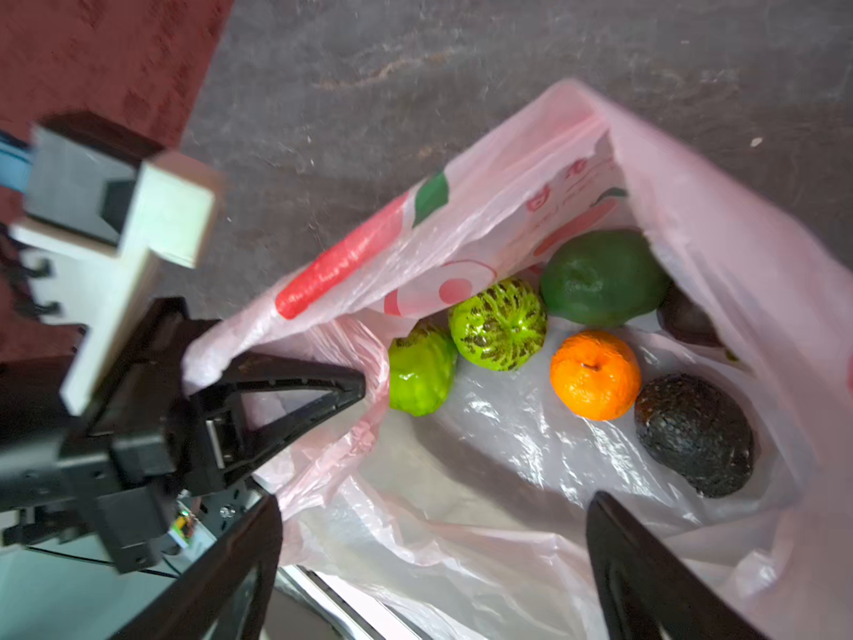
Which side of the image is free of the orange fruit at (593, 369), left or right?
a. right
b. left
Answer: b
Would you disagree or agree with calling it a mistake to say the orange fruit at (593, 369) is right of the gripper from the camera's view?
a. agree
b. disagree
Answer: b
